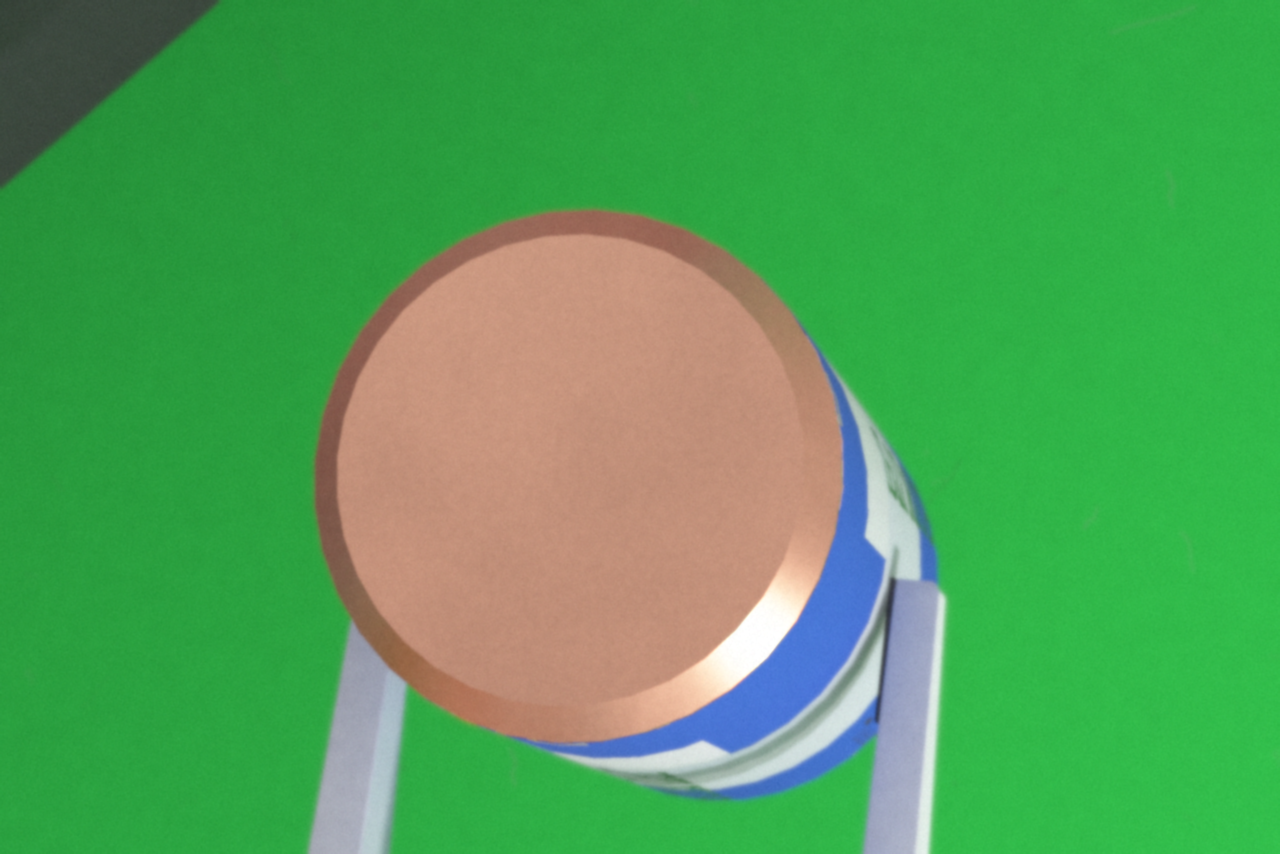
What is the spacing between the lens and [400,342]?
0.45 meters

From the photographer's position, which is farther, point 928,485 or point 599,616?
point 928,485

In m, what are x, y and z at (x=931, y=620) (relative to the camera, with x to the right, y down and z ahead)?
(0.039, 0.026, 0.488)

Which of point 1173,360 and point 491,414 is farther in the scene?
point 1173,360

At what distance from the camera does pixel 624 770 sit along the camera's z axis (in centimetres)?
48.8

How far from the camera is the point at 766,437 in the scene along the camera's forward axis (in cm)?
43.8

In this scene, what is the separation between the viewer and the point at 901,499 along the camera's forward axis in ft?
1.67

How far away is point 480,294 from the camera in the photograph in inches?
17.60

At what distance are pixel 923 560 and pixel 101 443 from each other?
0.840 ft

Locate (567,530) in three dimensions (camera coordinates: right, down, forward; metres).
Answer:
(-0.009, 0.013, 0.440)

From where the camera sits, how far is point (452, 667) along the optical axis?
0.44 metres

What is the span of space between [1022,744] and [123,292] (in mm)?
204

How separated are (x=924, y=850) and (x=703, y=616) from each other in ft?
0.23

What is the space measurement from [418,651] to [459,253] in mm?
50

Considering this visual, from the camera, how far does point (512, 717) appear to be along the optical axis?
0.44 m

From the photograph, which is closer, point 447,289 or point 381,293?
point 447,289

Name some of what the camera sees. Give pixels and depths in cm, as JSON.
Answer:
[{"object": "can", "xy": [617, 507], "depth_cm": 43.9}]

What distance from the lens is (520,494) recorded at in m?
0.44
